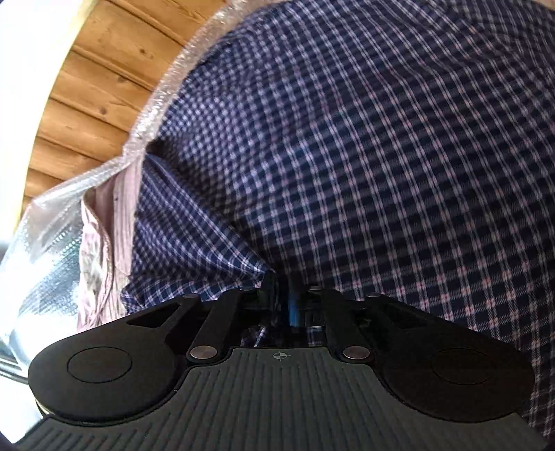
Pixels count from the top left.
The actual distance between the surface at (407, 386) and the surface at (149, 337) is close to 3 inches.
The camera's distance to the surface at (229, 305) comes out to 4 inches.
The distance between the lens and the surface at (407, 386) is 2 inches.
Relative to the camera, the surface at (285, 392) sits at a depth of 2 inches.
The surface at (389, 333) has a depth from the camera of 3 inches.
